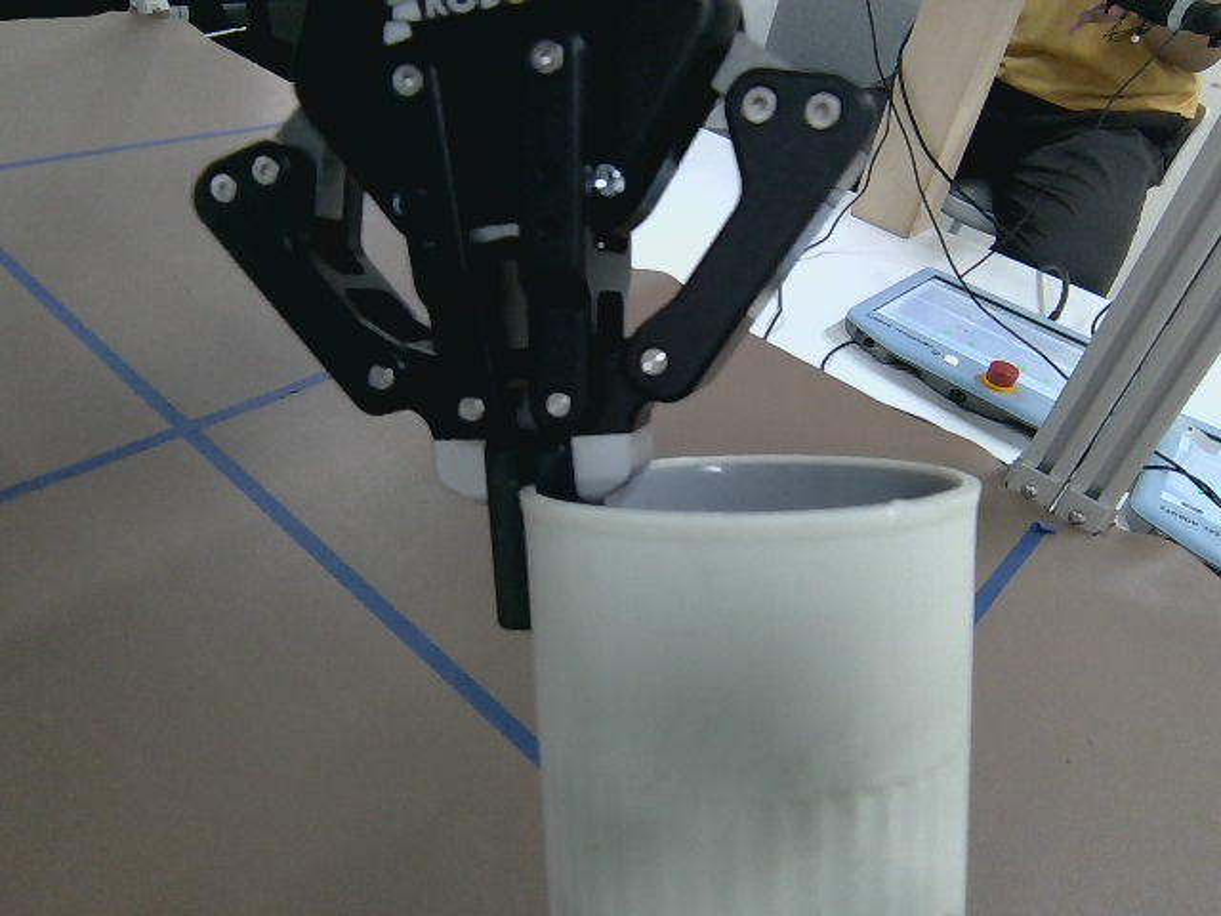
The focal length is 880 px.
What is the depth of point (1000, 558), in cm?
53.9
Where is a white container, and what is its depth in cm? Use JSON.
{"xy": [752, 621], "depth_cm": 13.3}
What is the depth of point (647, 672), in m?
0.139
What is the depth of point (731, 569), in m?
0.132
